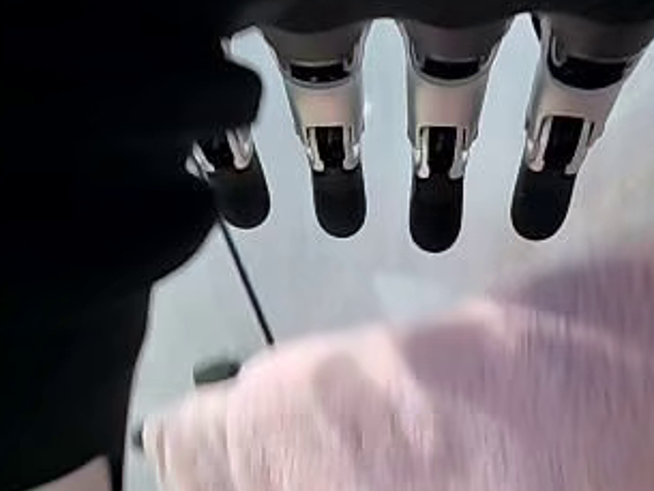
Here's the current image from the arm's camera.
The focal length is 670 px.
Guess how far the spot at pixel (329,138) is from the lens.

Around 15.9 cm.

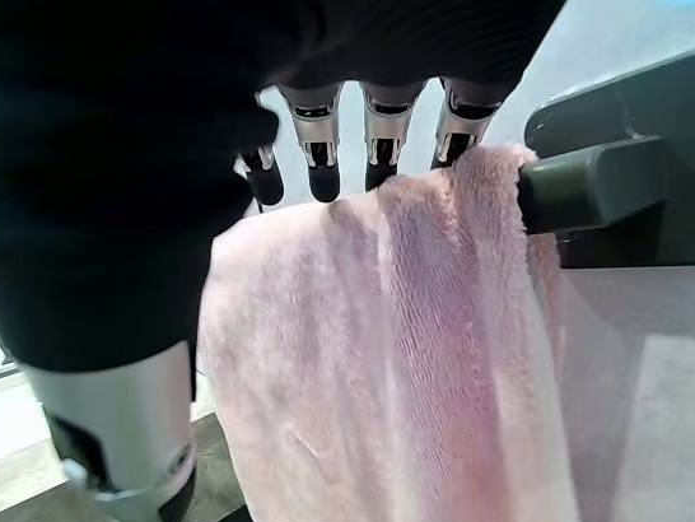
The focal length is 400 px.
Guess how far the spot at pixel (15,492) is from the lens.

Around 39.5 cm.

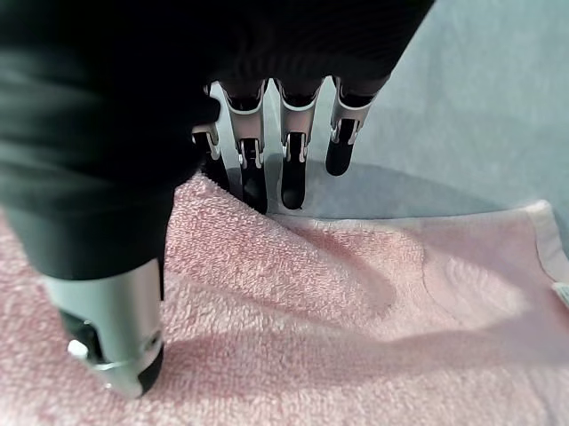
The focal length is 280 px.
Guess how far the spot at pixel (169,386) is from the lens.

Around 9.3 cm.

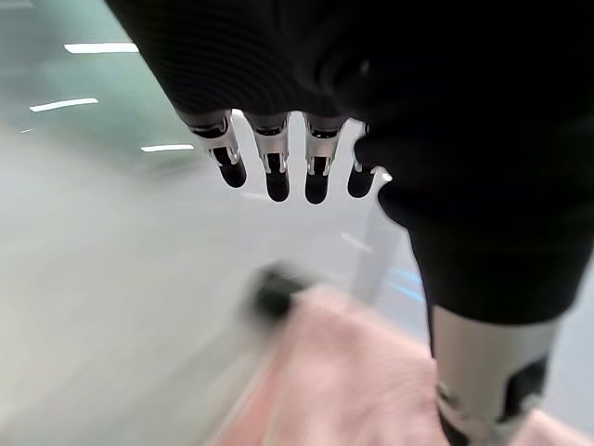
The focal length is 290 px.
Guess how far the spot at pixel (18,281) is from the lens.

Around 28.8 cm.

